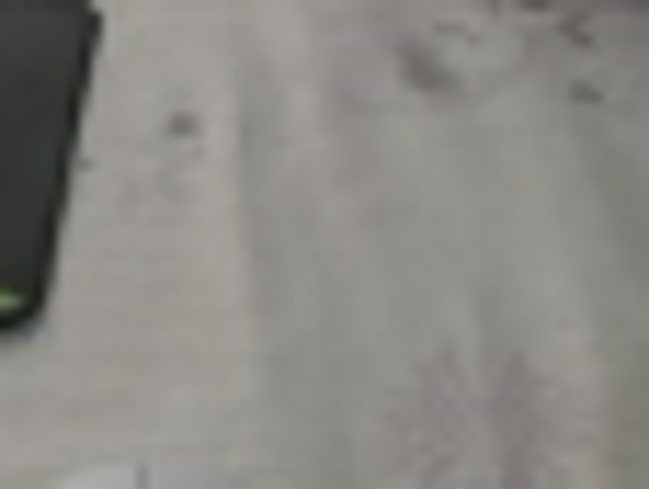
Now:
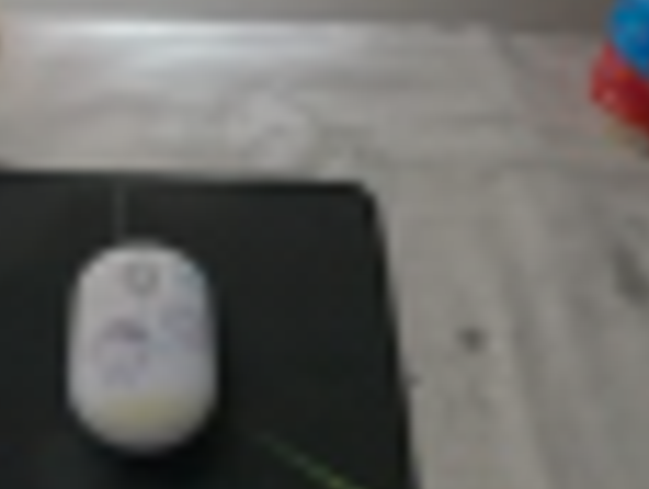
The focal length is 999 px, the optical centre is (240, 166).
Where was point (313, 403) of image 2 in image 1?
out of view
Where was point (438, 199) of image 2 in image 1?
[179, 10]
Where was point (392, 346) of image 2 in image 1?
[70, 131]
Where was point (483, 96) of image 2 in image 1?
out of view
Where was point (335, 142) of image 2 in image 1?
out of view
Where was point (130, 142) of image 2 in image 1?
out of view
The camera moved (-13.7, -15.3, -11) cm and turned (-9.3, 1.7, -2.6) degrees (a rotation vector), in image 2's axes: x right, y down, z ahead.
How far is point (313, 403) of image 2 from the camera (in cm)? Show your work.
Same point in image 1: out of view, so can't triangulate
Depth ≈ 42.1 cm
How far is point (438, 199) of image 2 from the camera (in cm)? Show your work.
Same point in image 1: (179, 10)
Lens distortion: small
With the camera's turn undone = (179, 10) rotated by (9.3, -1.7, 2.6) degrees = (157, -166)
Shift in y = -166 − 199 = -365 px
Pixels from centre = -166 − 166 = -332 px
Depth = (focal length × move down − pixels from centre × move ahead) / shift = (999 × (-15.3) − (-332) × (-11)) / (-365) = (-15284.7 − 3652) / (-365) = -18936.7 / (-365) = 51.9 cm
